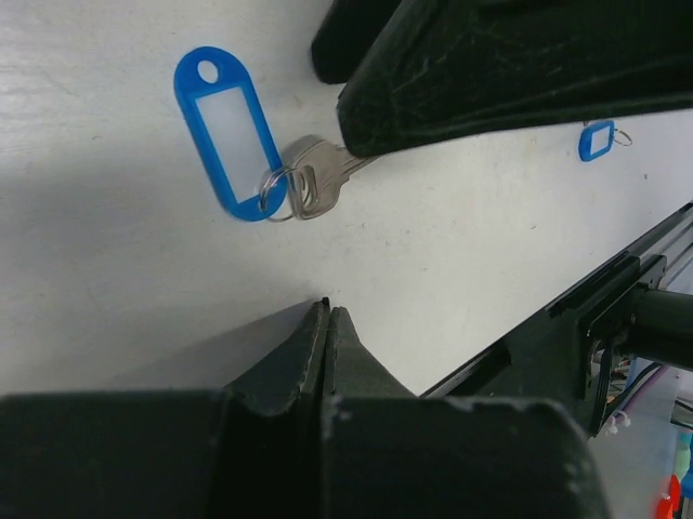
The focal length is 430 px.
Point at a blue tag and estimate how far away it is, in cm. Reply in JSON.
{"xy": [222, 112], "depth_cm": 11.8}
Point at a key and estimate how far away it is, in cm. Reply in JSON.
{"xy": [323, 167], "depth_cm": 14.2}
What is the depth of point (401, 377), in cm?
18.8
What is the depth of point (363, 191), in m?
0.157
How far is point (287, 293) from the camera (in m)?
0.142
